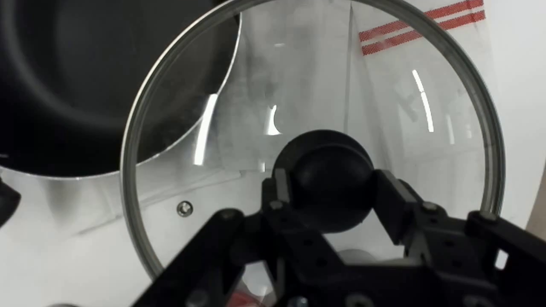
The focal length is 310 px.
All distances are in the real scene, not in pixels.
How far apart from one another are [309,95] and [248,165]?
0.333 feet

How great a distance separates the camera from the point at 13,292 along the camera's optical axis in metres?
0.351

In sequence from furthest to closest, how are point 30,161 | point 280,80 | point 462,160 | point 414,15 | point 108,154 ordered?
point 462,160
point 280,80
point 108,154
point 30,161
point 414,15

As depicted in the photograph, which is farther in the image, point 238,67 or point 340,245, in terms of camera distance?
point 340,245

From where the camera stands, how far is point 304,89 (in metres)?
0.339

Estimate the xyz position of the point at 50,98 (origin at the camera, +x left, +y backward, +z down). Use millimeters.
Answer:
(228, -319, -57)

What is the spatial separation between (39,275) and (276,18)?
0.384m

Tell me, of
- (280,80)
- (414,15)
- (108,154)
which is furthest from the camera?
(280,80)

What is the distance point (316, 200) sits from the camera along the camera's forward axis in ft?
0.523

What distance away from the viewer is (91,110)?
12.85 inches

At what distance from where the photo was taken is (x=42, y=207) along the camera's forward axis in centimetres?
33.8

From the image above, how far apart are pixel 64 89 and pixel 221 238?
308mm

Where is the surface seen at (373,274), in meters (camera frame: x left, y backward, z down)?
(-0.030, -0.093, 0.036)

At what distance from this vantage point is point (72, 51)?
31.5 cm

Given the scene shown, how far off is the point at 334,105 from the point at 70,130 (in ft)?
0.909

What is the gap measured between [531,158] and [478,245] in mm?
352

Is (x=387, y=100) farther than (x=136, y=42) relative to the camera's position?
Yes

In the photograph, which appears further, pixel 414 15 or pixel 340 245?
pixel 340 245

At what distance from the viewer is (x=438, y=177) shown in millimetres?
371

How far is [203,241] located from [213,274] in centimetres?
1.4

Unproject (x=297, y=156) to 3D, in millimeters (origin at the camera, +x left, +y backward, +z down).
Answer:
(-12, -167, 1)

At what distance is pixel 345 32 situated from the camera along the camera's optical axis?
1.088 ft

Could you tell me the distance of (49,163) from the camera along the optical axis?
270 millimetres
